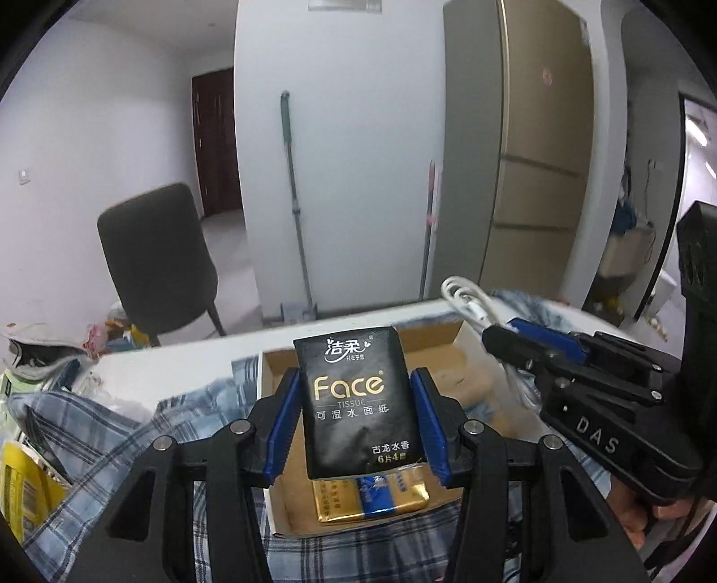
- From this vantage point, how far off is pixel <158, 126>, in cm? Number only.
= 190
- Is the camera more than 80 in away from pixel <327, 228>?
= No.
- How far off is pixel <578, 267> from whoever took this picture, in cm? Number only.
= 118
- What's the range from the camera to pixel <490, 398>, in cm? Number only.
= 26
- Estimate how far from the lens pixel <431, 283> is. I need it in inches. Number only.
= 57
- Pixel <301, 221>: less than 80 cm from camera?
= No.
